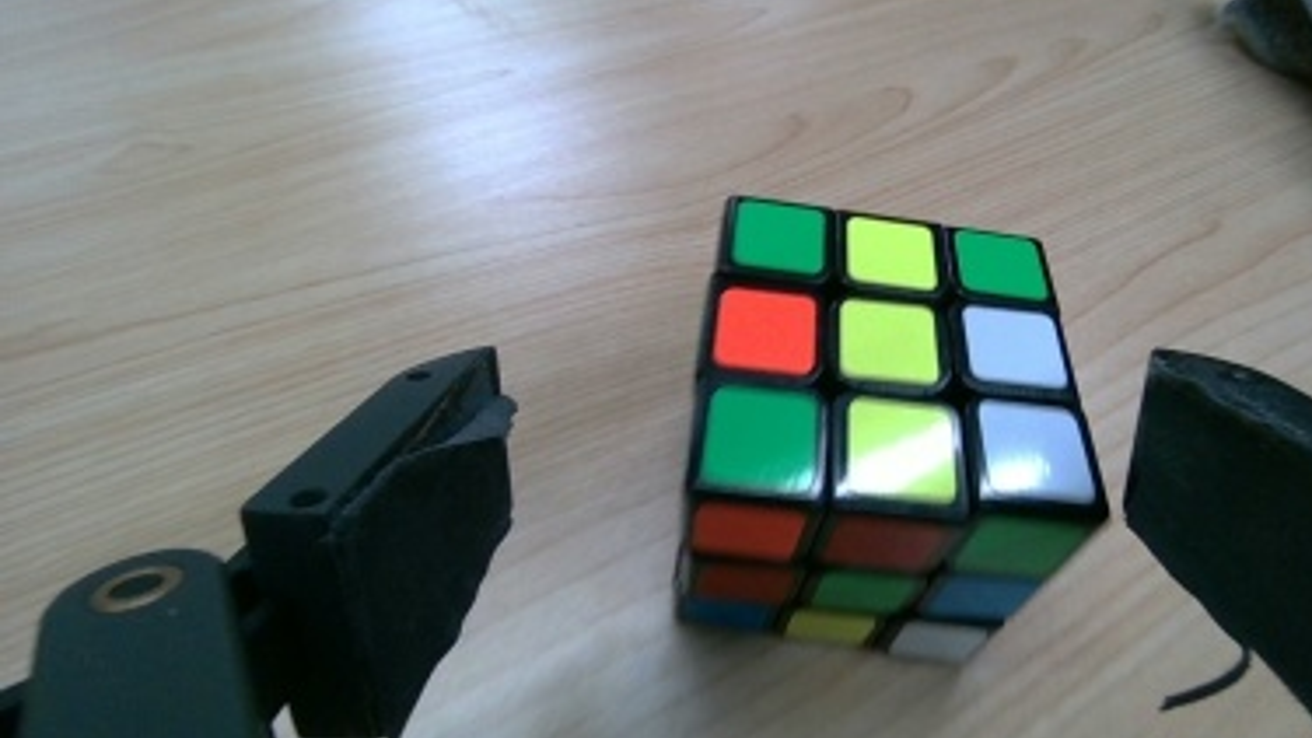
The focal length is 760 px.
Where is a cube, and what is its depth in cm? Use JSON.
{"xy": [893, 428], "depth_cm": 10.8}
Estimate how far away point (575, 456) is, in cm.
16.1
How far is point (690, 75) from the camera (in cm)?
24.8
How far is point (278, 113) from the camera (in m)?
0.219
